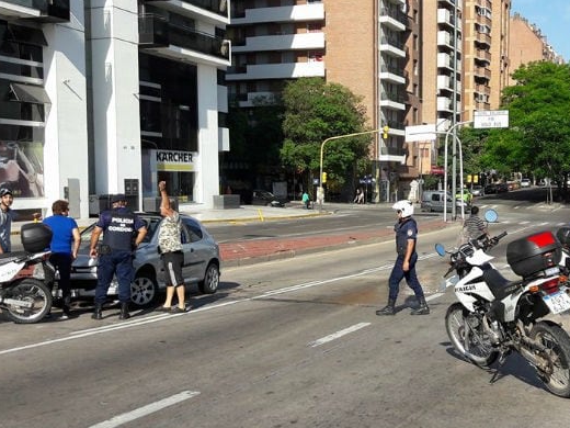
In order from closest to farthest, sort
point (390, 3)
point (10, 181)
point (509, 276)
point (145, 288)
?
point (145, 288) < point (509, 276) < point (10, 181) < point (390, 3)

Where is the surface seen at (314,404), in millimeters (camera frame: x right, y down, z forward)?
(242, 1584, 5932)

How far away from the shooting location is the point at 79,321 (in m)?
10.3

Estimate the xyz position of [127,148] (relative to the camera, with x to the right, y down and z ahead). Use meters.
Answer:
(-8.51, -3.52, 39.38)

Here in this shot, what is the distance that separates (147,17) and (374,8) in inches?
1416

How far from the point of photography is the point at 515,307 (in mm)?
6221

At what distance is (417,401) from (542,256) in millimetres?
1630

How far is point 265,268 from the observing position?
17992 millimetres

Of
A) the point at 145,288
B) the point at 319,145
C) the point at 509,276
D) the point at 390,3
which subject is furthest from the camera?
the point at 390,3

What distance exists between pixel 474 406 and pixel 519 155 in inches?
2528

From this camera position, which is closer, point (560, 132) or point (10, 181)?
point (10, 181)

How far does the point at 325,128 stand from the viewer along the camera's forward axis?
6341 cm

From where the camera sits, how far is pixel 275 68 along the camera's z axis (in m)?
71.5

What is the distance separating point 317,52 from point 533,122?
72.6ft

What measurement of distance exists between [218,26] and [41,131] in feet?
64.0

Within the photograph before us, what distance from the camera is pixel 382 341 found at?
8561mm

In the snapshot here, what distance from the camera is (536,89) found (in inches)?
2786

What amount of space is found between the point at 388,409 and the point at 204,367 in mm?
2289

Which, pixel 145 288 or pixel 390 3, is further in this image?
pixel 390 3

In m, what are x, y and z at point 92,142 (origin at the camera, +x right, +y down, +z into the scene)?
(-10.33, -3.85, 39.17)

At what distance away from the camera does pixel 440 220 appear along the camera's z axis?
43374 mm

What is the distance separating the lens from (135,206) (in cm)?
3879

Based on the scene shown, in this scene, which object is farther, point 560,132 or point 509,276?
point 560,132
